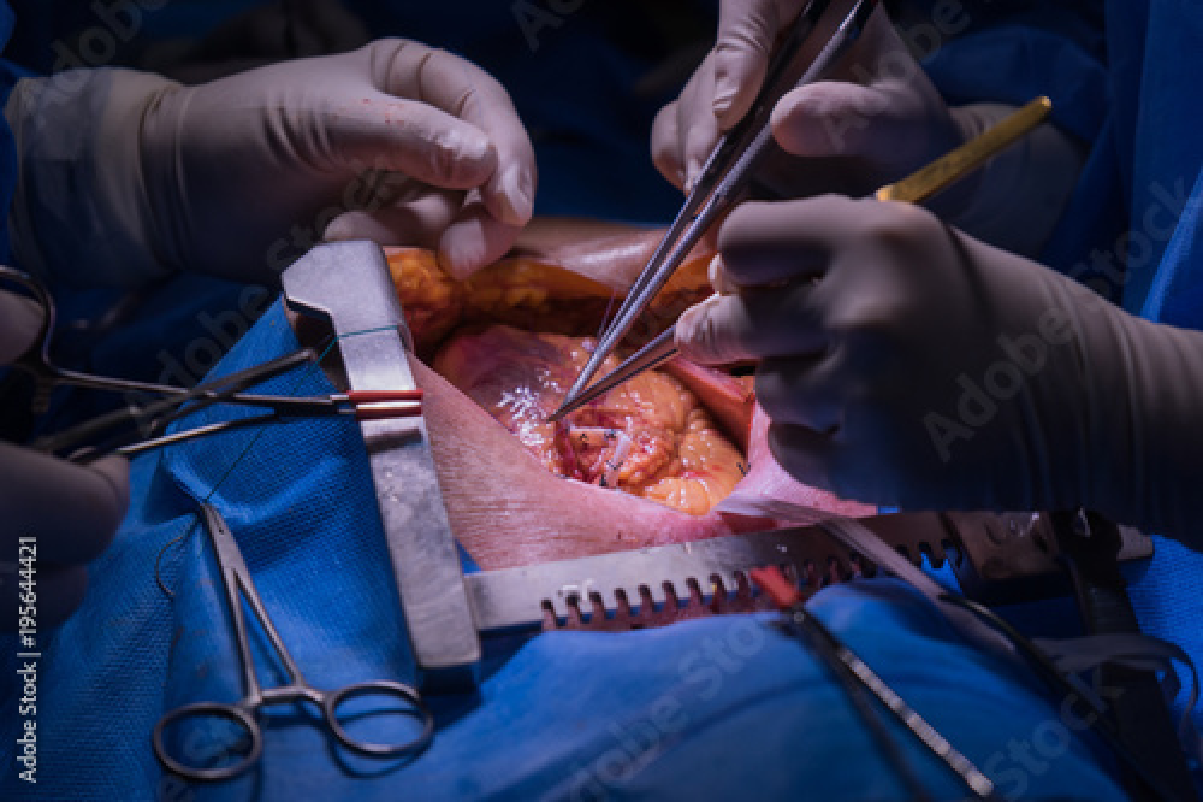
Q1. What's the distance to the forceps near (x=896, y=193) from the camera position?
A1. Approximately 0.436 m

